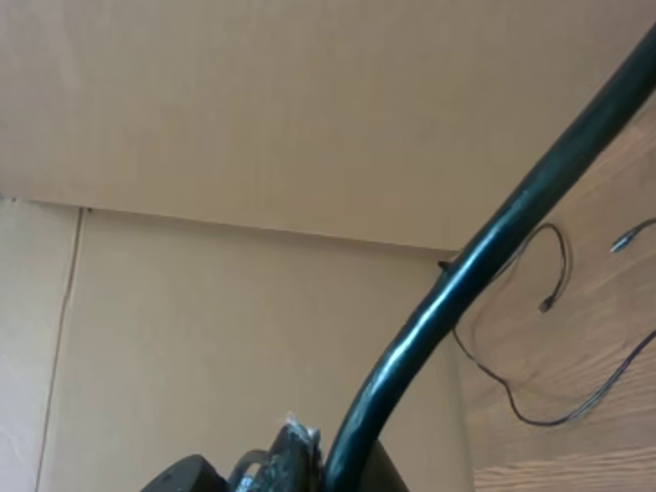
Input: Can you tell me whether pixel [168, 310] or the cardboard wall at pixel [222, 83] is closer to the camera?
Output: cardboard wall at pixel [222, 83]
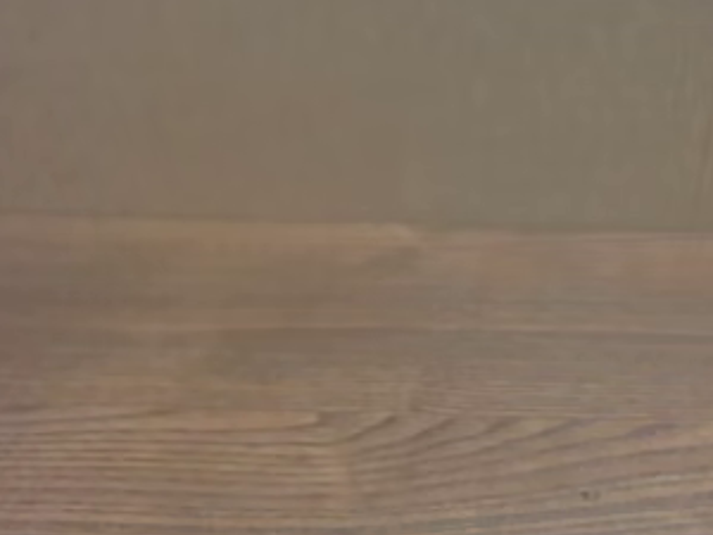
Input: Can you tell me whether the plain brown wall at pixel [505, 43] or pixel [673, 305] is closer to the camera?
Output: pixel [673, 305]
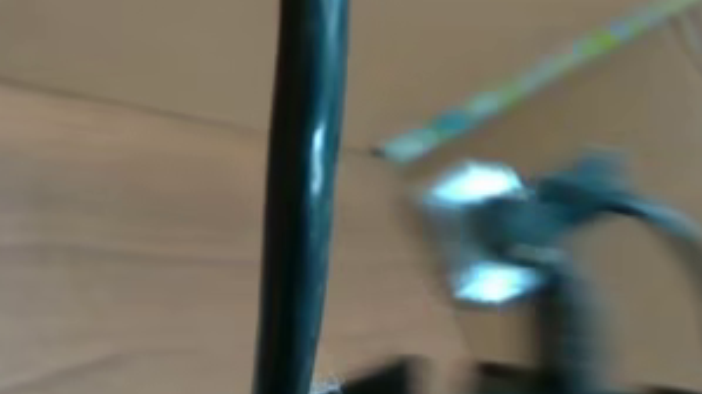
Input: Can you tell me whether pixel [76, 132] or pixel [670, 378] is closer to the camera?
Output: pixel [76, 132]
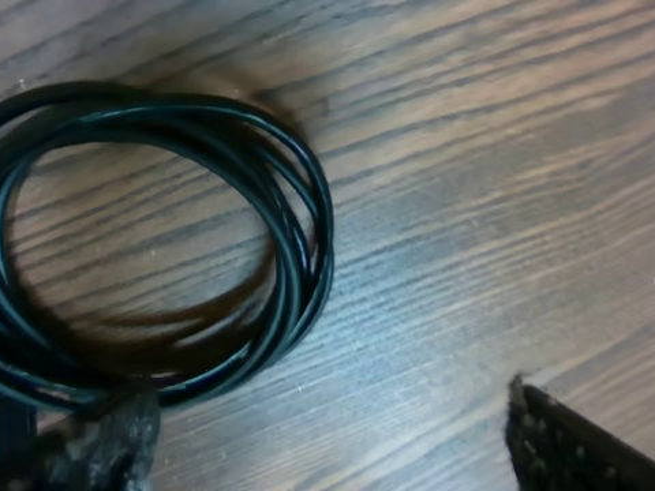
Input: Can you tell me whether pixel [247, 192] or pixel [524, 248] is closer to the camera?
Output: pixel [247, 192]
